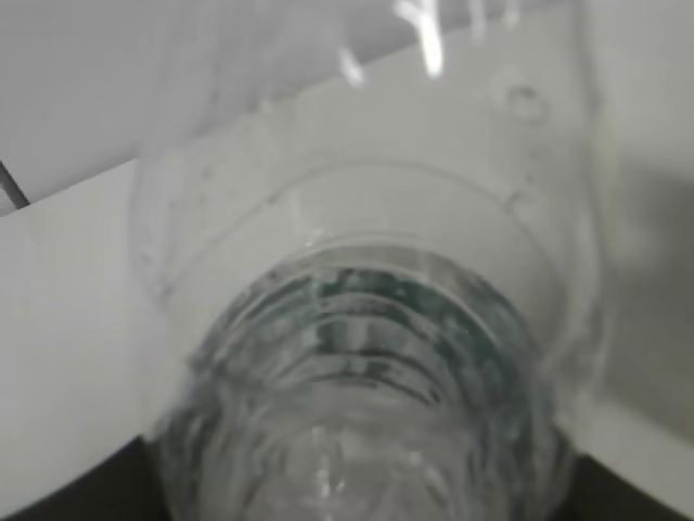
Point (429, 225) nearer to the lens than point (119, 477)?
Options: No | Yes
No
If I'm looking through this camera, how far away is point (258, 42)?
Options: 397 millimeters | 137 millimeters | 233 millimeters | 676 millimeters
397 millimeters
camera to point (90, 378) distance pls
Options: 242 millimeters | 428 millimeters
242 millimeters
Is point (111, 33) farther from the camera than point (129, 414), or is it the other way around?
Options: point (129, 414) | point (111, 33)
point (111, 33)
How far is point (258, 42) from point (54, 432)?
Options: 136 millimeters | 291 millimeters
291 millimeters
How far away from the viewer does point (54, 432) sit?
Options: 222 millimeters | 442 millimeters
222 millimeters
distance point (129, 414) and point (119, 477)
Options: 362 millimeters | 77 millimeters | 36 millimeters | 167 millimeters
167 millimeters
